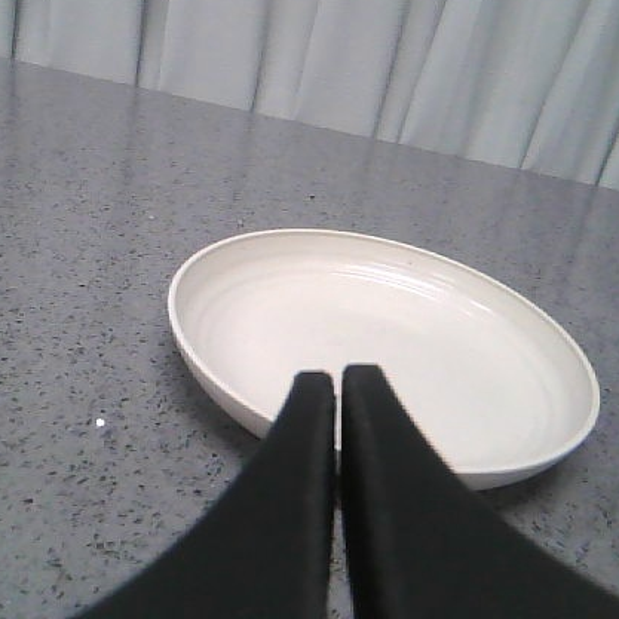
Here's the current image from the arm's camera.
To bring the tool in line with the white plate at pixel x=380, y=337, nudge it right.
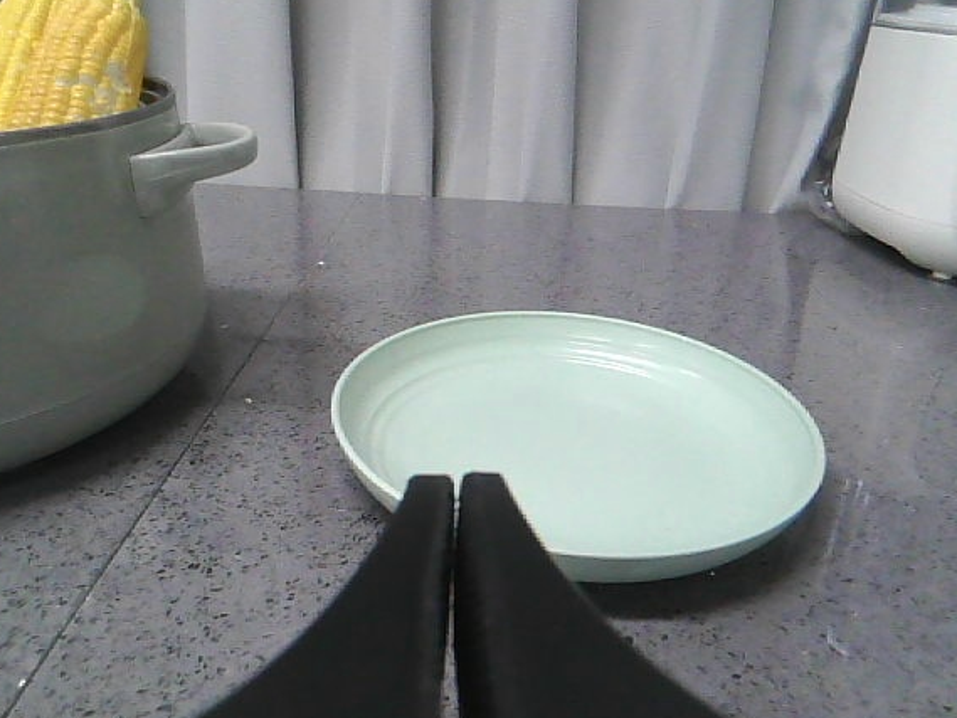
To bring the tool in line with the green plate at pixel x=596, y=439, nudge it right.
